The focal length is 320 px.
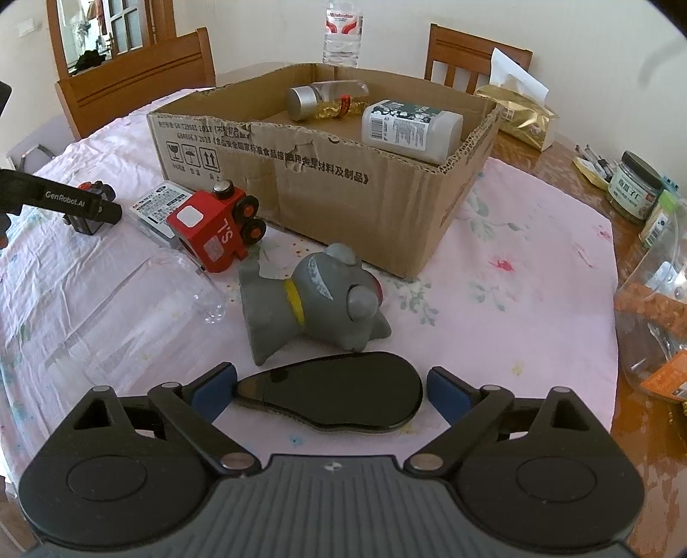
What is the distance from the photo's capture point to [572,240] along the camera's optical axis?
0.229 metres

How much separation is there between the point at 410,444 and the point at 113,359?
0.168 m

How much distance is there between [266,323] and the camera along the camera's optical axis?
5.52 inches

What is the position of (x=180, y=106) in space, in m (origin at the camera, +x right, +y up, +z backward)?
(-0.140, 0.174, -0.233)

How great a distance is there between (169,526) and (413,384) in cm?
11.7

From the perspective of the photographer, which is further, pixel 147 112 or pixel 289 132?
pixel 147 112

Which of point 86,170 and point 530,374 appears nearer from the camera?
point 530,374

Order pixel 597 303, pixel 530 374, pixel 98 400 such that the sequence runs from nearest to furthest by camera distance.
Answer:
pixel 98 400, pixel 530 374, pixel 597 303

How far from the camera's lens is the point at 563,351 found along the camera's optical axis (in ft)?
0.525

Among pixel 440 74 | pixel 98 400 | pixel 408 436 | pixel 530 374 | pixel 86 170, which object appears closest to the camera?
pixel 98 400

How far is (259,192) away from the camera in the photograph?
201 millimetres

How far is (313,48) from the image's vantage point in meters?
1.165

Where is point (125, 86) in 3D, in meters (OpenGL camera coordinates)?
(-0.453, 0.455, -0.477)

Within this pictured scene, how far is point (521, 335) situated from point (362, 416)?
0.112 m

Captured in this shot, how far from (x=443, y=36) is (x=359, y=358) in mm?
1240

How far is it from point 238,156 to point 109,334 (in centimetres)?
14.1

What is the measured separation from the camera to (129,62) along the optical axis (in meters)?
0.451

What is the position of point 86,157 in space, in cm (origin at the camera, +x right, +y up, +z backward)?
(-36.0, 20.1, -33.2)

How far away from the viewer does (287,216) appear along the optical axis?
20.3 centimetres

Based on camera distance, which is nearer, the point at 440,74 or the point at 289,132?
the point at 289,132

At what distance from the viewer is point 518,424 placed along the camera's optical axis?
0.256ft

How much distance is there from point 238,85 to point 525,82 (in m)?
0.374

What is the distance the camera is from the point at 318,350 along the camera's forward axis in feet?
0.533
